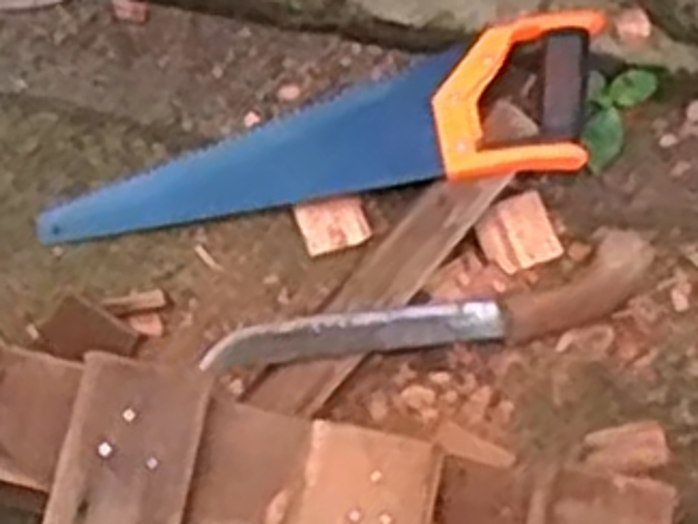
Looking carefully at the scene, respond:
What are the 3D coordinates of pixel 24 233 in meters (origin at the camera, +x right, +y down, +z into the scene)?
(-0.245, -0.022, 1.081)

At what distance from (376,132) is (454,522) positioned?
539 millimetres

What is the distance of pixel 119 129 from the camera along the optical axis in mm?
1109

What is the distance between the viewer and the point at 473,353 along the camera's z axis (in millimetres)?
1120

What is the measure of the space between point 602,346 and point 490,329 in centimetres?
10.0

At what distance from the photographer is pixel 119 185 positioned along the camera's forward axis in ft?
3.605

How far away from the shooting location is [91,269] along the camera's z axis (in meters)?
1.083

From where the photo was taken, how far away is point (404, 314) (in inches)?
41.44

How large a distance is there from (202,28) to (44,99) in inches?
5.56

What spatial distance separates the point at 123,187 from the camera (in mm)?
1100

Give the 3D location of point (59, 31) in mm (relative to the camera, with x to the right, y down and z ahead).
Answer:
(-228, -182, 1128)

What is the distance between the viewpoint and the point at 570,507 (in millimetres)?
662

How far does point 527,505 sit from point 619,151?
54.8cm

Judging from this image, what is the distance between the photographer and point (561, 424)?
1.135m

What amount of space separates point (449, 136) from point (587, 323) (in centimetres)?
18.4

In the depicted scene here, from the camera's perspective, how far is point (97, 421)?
63.6 cm

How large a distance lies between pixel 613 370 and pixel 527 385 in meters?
0.066

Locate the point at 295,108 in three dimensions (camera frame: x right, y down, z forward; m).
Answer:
(-0.043, -0.121, 1.149)
